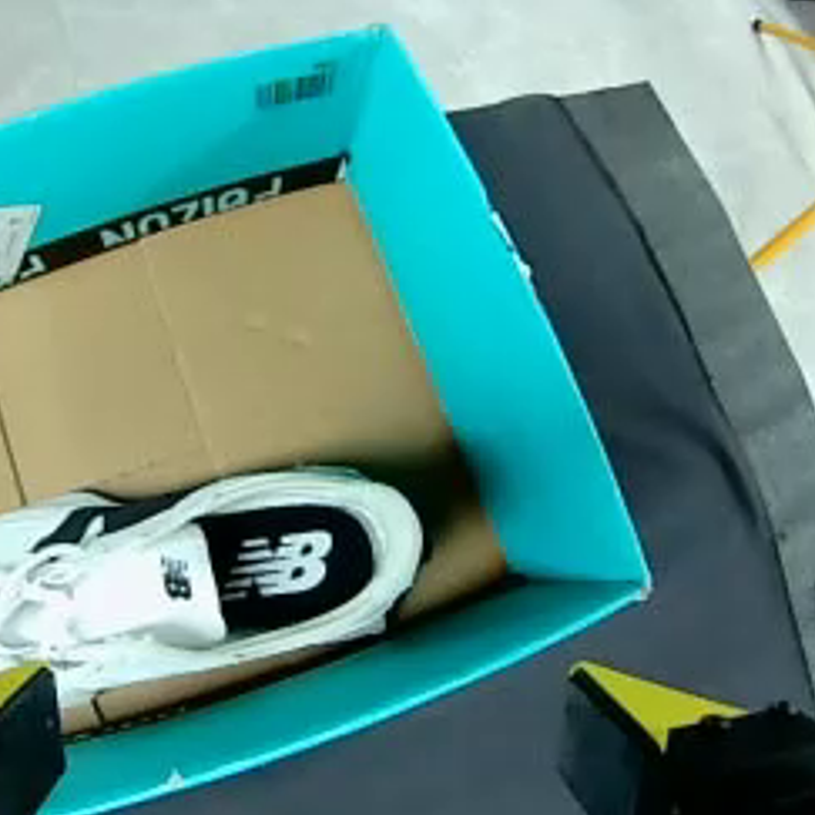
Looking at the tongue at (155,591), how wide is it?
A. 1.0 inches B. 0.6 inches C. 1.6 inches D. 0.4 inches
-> C.
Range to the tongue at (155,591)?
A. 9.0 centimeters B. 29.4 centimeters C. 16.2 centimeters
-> B.
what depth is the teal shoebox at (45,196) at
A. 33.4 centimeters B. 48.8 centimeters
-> A.
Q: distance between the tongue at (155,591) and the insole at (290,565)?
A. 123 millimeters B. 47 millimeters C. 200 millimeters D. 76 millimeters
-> D.
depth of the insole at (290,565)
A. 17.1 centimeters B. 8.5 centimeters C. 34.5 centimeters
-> C.
